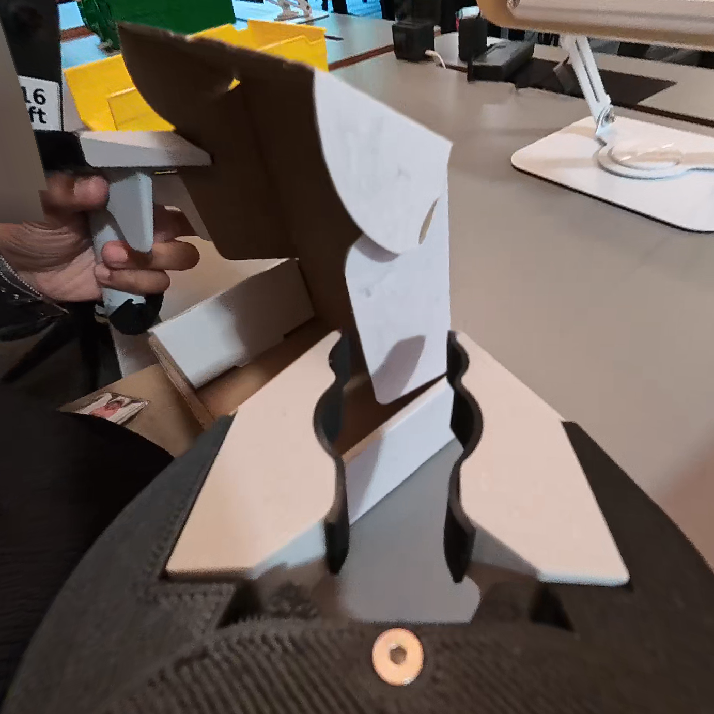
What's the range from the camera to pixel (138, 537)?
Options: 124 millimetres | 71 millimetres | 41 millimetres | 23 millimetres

71 millimetres

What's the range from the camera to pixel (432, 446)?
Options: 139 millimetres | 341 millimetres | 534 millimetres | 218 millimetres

218 millimetres

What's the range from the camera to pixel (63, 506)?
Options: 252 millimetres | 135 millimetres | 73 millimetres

252 millimetres

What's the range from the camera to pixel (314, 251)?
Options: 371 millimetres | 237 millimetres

237 millimetres

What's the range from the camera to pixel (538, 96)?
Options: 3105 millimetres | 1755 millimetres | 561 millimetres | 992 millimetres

561 millimetres

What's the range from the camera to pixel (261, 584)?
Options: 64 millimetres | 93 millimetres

64 millimetres

